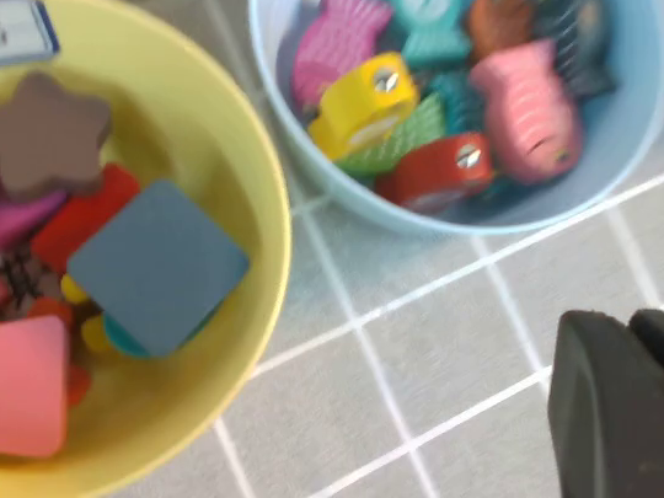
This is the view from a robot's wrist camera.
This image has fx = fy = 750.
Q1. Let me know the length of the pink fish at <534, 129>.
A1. About 4.0 cm.

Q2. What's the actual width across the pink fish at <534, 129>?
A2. About 2.6 cm.

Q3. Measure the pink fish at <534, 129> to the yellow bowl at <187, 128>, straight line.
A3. About 10.0 cm.

